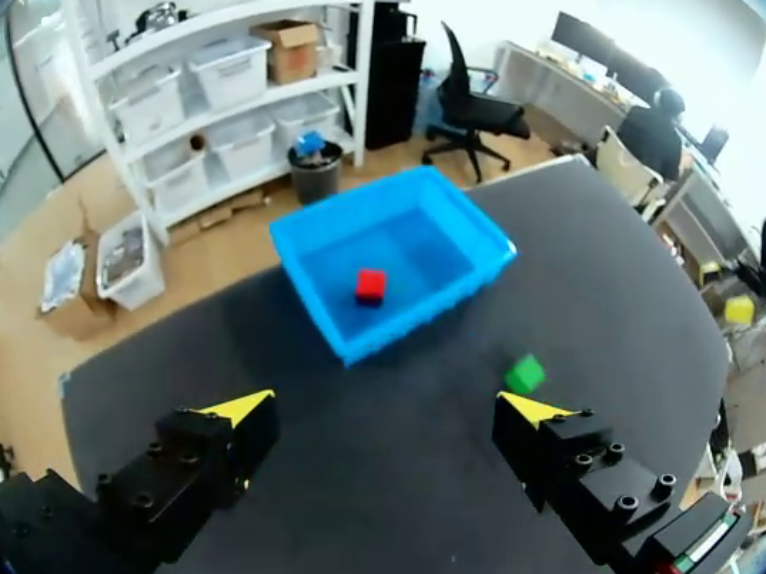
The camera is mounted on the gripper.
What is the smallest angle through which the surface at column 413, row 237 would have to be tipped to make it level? approx. 3 deg
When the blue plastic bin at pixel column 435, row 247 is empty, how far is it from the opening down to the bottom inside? approx. 6.9cm
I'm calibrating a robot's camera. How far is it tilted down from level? approx. 59 deg
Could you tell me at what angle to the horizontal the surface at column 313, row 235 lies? approx. 86 deg
